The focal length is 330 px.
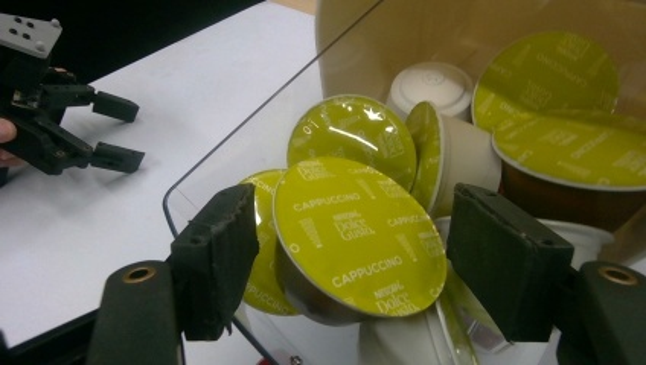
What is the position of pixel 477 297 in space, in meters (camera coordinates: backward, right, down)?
(-0.081, 0.038, 0.028)

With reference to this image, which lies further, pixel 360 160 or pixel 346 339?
pixel 346 339

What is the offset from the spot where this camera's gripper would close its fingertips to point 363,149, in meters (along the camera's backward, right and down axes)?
(-0.013, 0.007, -0.021)

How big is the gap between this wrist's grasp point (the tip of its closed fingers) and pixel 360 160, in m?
0.022

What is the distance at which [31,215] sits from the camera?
0.935 feet

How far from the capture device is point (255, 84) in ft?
1.313

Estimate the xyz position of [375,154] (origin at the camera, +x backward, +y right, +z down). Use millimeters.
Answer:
(-124, 20, -11)

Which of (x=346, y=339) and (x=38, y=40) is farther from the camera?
(x=38, y=40)

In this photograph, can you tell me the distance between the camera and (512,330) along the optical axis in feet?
0.229

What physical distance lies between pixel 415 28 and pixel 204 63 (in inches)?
13.52

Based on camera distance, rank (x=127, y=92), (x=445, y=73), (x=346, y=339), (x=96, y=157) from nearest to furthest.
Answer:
1. (x=445, y=73)
2. (x=346, y=339)
3. (x=96, y=157)
4. (x=127, y=92)

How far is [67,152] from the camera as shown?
26.3 cm

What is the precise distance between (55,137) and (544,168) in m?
0.325

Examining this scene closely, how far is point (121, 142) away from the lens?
13.49 inches

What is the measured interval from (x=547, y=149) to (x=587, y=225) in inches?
1.01

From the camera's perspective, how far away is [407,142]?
0.121m

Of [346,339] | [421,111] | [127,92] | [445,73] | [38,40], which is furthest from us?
[127,92]

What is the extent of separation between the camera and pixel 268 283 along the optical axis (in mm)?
92

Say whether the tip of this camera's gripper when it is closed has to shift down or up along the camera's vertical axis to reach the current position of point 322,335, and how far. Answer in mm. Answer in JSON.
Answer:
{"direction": "down", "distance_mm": 92}

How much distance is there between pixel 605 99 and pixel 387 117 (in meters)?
0.082

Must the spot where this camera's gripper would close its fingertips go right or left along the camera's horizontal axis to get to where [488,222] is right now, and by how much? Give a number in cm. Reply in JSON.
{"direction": "right", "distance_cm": 3.0}

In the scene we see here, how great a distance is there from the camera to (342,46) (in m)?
0.138

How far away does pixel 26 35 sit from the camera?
0.797 feet

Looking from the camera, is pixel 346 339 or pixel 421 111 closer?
pixel 421 111

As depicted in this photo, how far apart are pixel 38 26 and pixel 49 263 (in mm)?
185

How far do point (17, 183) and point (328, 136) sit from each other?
34.2 centimetres

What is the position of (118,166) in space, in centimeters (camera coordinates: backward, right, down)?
(-29.6, -18.3, -1.5)
